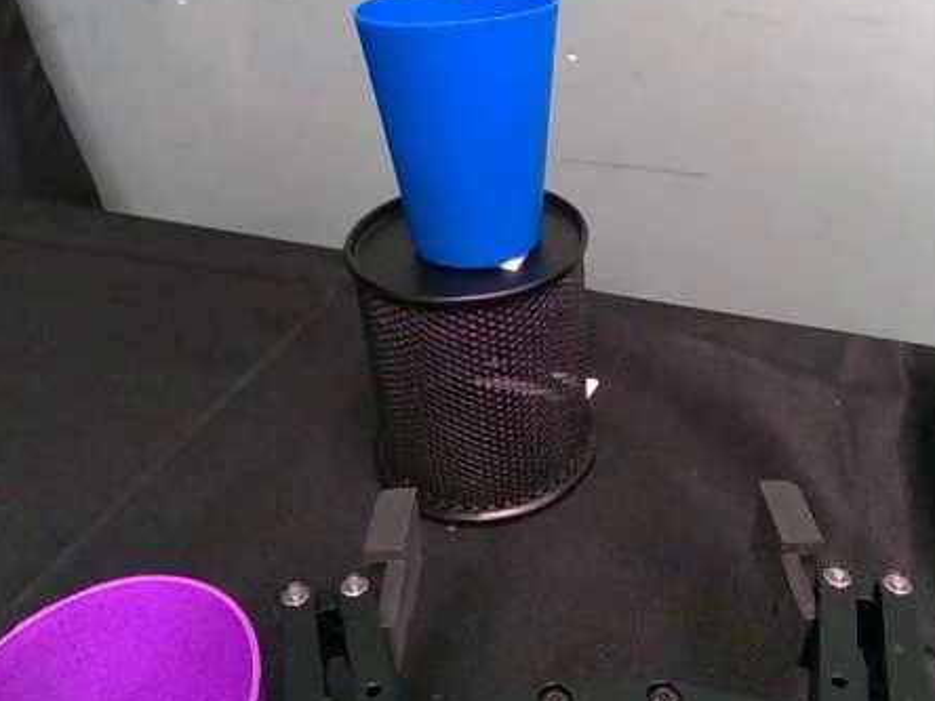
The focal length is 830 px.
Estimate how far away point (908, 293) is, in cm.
64.8
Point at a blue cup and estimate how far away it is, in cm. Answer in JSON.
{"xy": [455, 51], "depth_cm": 22.8}
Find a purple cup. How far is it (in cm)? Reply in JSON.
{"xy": [142, 659], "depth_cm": 18.8}
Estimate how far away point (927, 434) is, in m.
0.327
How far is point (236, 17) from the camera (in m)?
0.784
